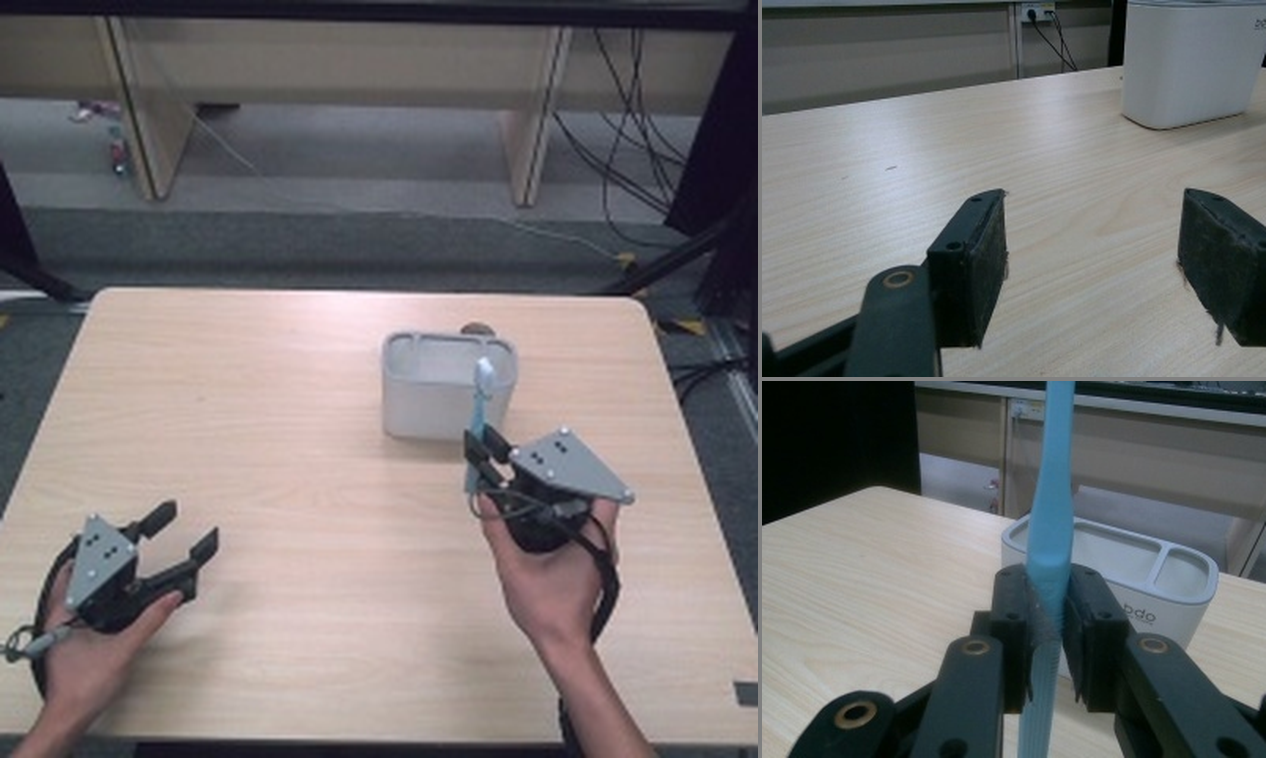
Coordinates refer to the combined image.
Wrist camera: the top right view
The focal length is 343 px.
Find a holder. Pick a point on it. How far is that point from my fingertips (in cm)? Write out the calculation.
Where the fingertips would meet: pixel (1094, 211), depth ≈ 11.4 cm
Holder: pixel (1189, 71), depth ≈ 30.8 cm
Ahead = object depth − fingertip depth = 30.8 − 11.4 = 19.4 cm
Right of the fingertips ≈ 10.2 cm
Down from the fingertips ≈ -11.4 cm
Straight-line distance = √(ahead² + right² + down²) = √(19.4² + 10.2² + (-11.4)²) = 24.7 cm
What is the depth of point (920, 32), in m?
1.360
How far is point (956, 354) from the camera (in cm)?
13.5
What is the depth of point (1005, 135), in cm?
32.5
